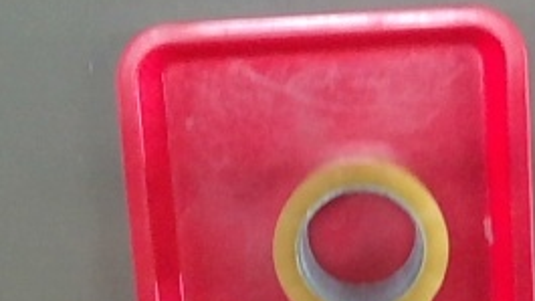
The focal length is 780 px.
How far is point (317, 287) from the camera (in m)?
0.509
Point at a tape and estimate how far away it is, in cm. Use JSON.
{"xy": [360, 249], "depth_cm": 54.9}
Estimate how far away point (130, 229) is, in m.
0.545
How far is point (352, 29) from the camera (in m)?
0.512
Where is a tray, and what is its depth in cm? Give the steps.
Location: (180, 257)
Edge pixels: (136, 271), (533, 248)
Apparent size = sqrt((533 - 136)^2 + (271 - 248)^2) = 398 px
Actual size: about 26.5 cm
Depth = focal length * actual size / apparent size = 780 * 26.5 / 398 = 51.9 cm
